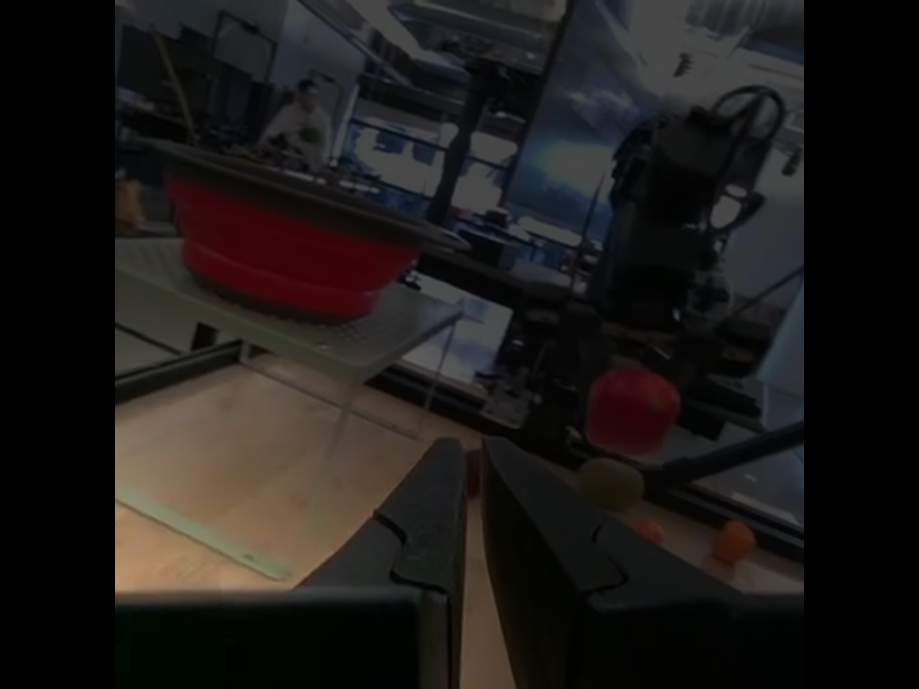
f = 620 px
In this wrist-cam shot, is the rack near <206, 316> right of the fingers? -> no
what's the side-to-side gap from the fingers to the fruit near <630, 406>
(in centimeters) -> About 13.2 cm to the right, I think.
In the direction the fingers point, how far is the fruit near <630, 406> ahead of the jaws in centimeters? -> 27.0 cm from the fingertips.
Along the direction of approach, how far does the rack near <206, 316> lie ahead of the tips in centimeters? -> The rack near <206, 316> is 26.2 cm ahead.
